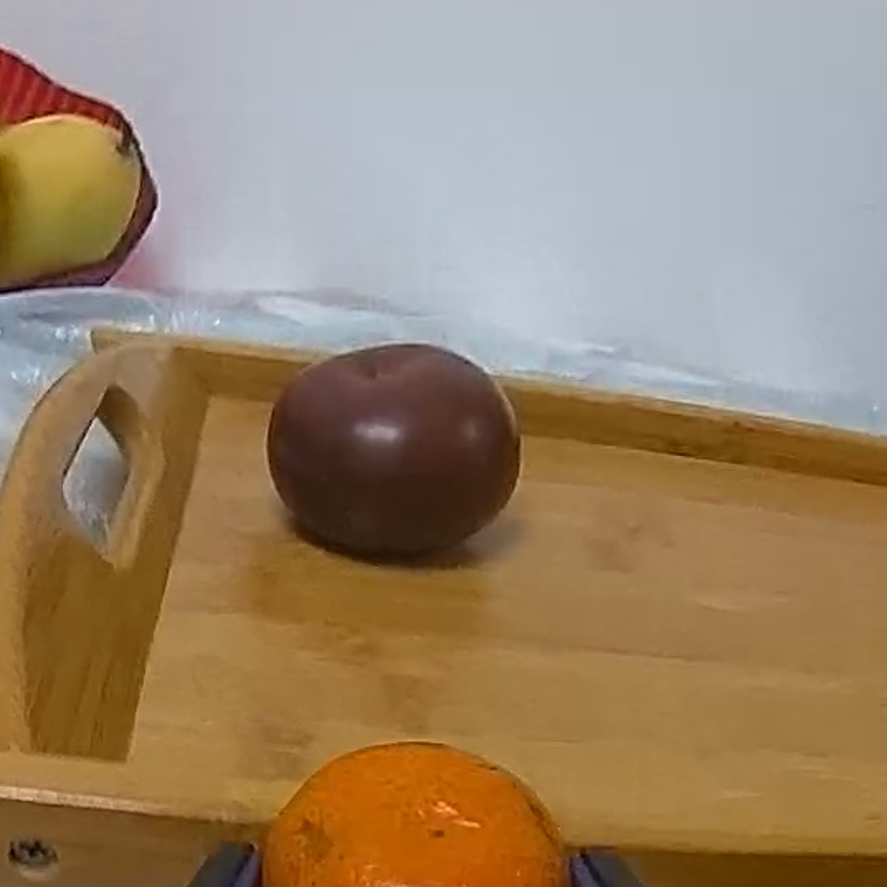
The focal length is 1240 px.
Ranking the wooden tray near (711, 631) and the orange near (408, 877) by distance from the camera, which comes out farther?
the wooden tray
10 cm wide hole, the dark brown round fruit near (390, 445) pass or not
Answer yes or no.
yes
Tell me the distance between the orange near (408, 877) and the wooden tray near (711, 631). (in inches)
7.7 in
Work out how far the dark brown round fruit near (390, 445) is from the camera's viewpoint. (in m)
0.305 m
